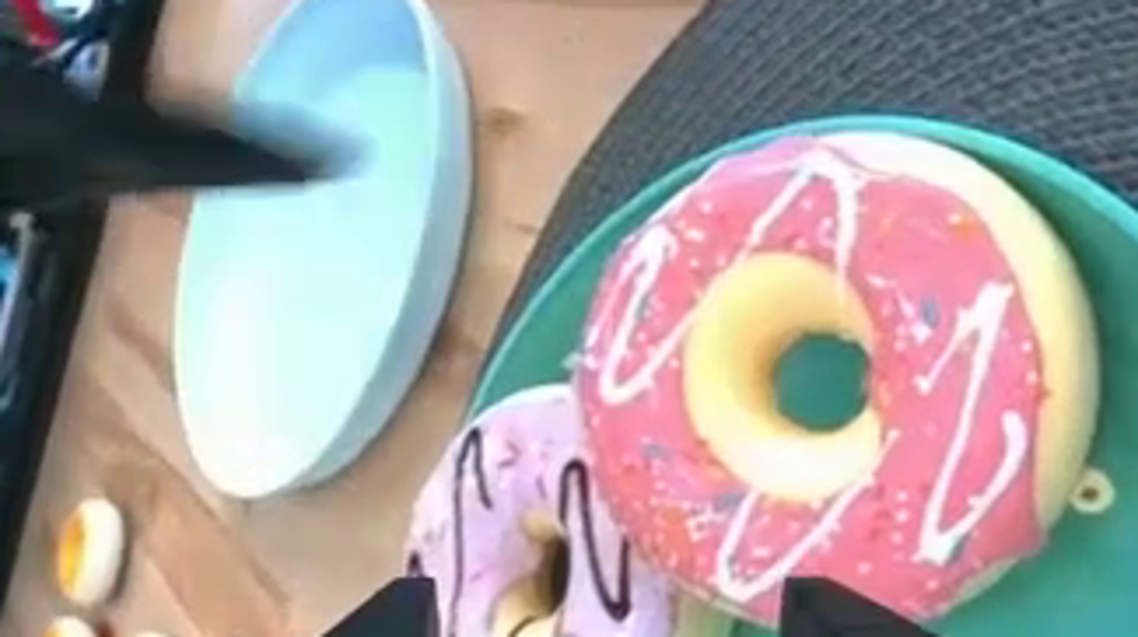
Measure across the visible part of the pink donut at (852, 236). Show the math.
Physical size ≈ 8.1 cm
Edges: (575, 383), (1093, 371)
Apparent size = √((1093 − 575)² + (383 − 371)²) = 518 px
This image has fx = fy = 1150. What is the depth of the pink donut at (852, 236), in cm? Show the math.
Distance = focal length × physical size ÷ apparent size = 1150 × 8.1 ÷ 518 = 18.0 cm
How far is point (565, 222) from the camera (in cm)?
30.1
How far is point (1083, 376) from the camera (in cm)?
16.5
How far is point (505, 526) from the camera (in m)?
0.245
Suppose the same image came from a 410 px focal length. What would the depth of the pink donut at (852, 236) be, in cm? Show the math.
Distance = focal length × physical size ÷ apparent size = 410 × 8.1 ÷ 518 = 6.4 cm
